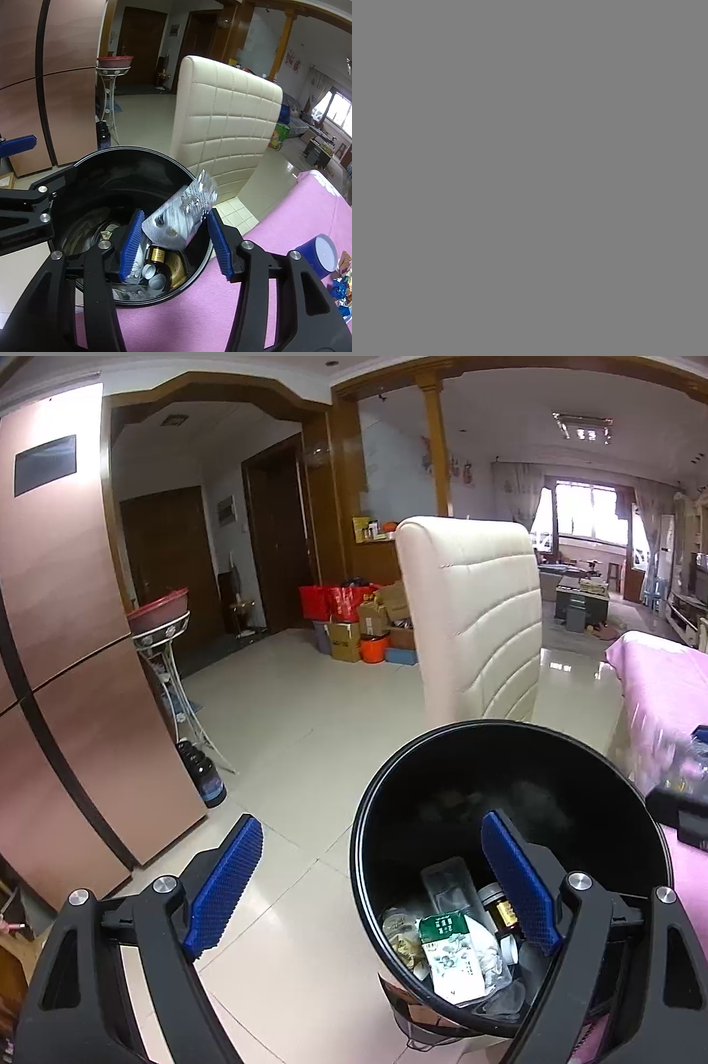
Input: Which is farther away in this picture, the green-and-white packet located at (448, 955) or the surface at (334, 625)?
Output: surface at (334, 625)
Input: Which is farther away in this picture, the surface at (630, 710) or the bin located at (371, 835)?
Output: surface at (630, 710)
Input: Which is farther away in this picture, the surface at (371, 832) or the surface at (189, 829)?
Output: surface at (189, 829)
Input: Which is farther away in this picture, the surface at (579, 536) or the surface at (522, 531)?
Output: surface at (579, 536)
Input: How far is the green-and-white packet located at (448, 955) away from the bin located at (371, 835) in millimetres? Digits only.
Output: 193
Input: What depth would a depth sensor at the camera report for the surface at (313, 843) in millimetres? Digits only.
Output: 1126
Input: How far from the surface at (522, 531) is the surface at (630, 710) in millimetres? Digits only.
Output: 356
